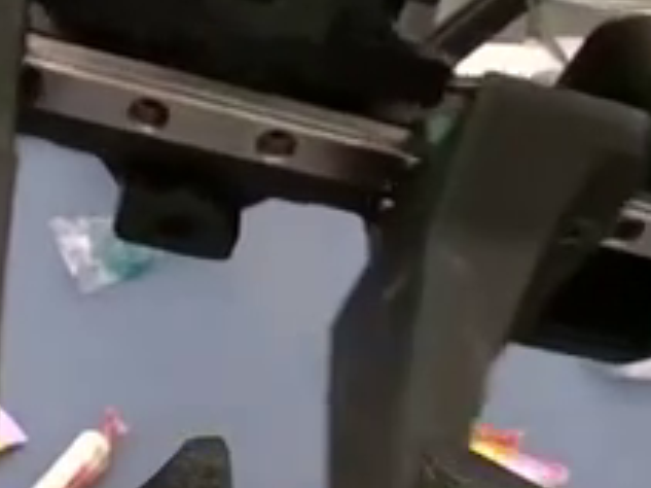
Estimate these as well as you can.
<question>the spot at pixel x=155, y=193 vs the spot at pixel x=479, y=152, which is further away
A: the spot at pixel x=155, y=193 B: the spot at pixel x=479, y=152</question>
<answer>A</answer>
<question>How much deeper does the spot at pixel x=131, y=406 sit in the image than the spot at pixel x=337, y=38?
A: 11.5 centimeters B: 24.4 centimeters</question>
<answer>B</answer>
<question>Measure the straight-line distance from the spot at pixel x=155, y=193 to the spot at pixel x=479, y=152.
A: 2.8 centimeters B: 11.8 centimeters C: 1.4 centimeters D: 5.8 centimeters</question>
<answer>D</answer>
